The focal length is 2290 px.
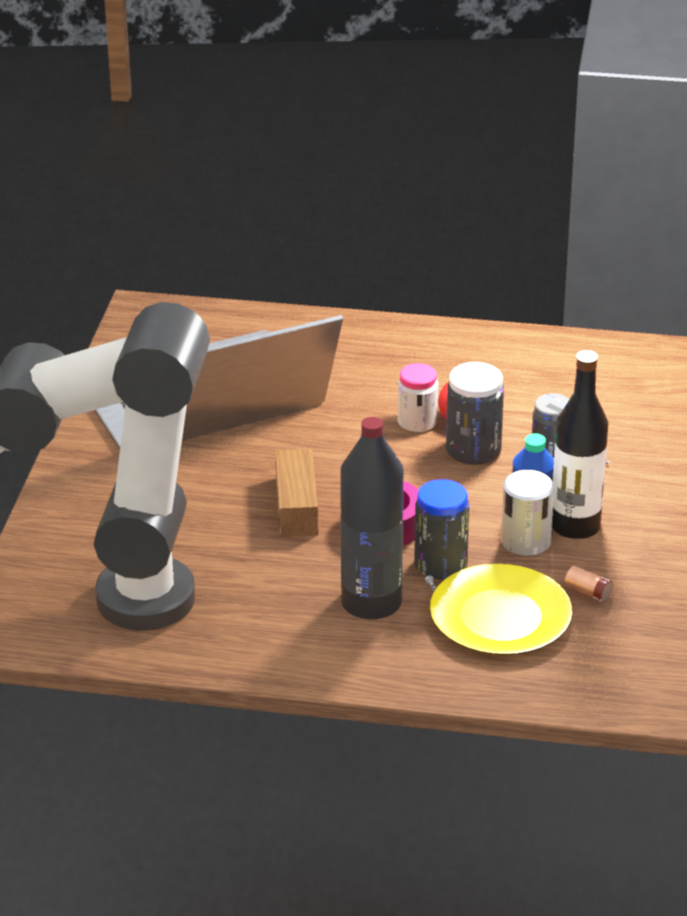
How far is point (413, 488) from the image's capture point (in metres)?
3.460

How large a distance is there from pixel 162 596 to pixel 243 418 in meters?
0.486

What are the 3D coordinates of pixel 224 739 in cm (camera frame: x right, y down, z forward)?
(-22.2, 52.7, 430.0)

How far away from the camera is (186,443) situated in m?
3.644

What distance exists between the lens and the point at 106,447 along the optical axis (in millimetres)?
3635

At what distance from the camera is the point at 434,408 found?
11.969 ft

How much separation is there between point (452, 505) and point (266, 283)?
244.5 centimetres

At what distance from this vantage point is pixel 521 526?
11.043 feet

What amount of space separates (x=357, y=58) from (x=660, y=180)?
2221 mm

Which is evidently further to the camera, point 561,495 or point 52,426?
point 561,495

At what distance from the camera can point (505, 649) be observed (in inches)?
126.10

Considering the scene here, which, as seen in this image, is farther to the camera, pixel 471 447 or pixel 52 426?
pixel 471 447

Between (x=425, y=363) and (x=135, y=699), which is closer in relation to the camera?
(x=425, y=363)

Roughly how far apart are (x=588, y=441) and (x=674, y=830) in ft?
3.469

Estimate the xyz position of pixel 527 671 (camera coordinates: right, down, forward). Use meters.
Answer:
(0.255, 0.297, 3.189)

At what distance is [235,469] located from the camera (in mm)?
3586

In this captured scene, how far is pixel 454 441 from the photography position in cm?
357.7
